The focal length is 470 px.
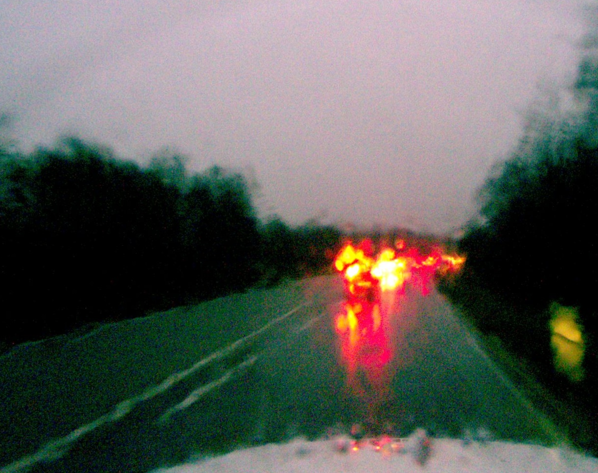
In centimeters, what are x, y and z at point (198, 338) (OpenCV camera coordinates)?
(-194, 203, 1009)

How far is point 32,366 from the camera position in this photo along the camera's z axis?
308 inches

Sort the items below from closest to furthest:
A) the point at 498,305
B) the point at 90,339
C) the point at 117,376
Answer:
1. the point at 117,376
2. the point at 90,339
3. the point at 498,305

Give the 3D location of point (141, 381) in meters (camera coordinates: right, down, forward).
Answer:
(-1.98, 1.88, 6.63)

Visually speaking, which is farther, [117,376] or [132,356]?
[132,356]

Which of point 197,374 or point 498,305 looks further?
point 498,305

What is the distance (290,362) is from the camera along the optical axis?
283 inches

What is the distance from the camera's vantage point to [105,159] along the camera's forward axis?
977 inches

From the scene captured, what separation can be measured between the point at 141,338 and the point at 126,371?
308cm

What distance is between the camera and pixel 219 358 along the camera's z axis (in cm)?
826

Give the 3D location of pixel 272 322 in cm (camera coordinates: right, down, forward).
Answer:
(-58, 217, 1239)

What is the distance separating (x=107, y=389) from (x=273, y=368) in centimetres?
212

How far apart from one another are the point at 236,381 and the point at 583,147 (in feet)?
67.2

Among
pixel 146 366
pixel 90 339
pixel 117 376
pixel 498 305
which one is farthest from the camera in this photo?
pixel 498 305

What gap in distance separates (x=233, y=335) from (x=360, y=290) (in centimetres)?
1134

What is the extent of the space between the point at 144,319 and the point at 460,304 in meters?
9.94

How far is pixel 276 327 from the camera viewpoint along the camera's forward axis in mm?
11306

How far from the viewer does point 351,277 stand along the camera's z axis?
2081cm

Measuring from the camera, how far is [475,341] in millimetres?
8561

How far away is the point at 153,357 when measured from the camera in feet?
27.4

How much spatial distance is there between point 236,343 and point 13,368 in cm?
336

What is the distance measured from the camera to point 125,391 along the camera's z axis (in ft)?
20.1
